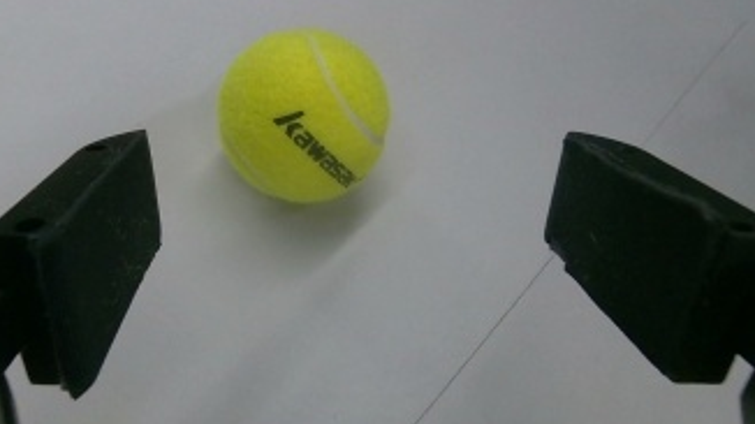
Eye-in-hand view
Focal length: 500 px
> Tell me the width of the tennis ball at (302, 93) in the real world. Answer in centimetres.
6.0 cm
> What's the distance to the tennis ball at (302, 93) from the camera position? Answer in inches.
6.5 in
